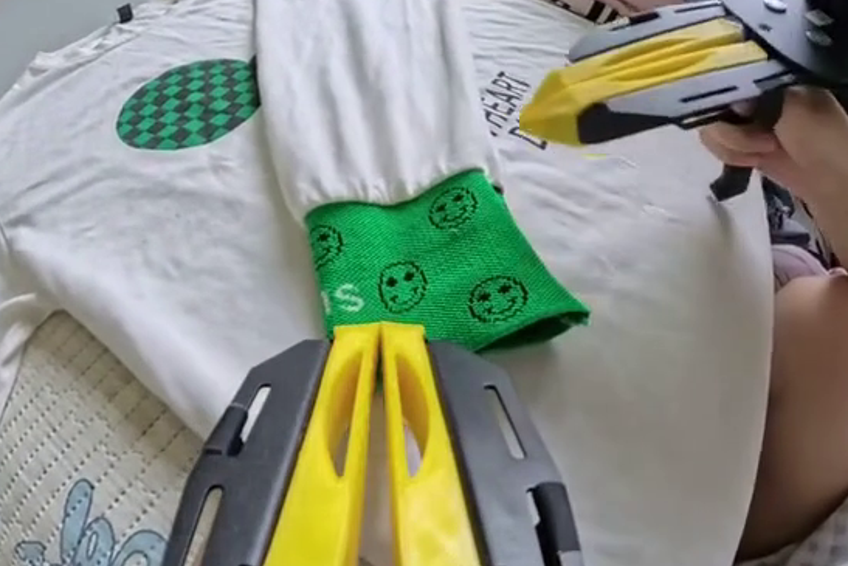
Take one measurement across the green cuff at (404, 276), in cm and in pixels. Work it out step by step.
Actual size ≈ 10.6 cm
Opposite edges: (319, 294), (533, 249)
Size in the image = √((533 - 319)² + (294 - 249)²) = 219 px
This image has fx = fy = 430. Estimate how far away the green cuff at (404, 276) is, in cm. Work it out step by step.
Distance from the camera = focal length · actual size / size in the image = 430 · 10.6 / 219 = 20.8 cm
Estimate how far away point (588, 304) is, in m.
0.210
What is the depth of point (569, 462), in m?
0.172
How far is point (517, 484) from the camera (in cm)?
7.5
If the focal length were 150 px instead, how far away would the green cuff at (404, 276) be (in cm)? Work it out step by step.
Distance from the camera = focal length · actual size / size in the image = 150 · 10.6 / 219 = 7.3 cm
